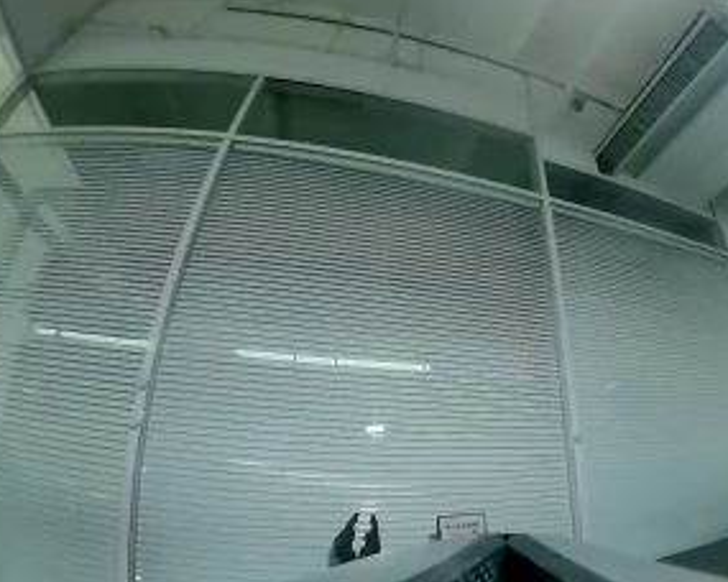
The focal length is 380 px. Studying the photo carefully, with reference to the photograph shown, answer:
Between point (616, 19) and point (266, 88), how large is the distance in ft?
6.03

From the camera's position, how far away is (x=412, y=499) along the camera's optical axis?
3.203 ft

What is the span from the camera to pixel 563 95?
184.0cm

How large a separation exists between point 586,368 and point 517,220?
26.24 inches

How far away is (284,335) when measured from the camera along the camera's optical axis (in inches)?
46.60

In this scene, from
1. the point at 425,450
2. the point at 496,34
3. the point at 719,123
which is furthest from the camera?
the point at 496,34

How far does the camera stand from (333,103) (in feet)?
5.63

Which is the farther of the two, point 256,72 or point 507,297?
point 256,72

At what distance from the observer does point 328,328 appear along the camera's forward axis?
120.3cm

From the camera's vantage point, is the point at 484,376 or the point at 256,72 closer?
the point at 484,376

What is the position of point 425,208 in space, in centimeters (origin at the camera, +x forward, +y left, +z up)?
(146.2, -22.1, 31.8)

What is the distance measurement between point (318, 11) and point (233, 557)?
2493 mm

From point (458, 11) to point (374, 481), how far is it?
230.5cm

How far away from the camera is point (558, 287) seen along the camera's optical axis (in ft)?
4.37

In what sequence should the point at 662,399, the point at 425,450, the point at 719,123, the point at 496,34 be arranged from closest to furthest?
the point at 425,450 < the point at 662,399 < the point at 719,123 < the point at 496,34

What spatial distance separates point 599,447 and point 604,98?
2183mm

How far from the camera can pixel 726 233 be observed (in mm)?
1629

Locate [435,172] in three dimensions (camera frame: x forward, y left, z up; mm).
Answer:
(1523, -267, 480)

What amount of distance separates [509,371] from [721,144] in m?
1.67

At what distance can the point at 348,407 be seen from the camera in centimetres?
109.5

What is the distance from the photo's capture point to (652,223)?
1621 millimetres

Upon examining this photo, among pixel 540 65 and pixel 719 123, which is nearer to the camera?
pixel 719 123

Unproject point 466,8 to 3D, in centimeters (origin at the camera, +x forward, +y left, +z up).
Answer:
(187.7, -44.6, 157.0)
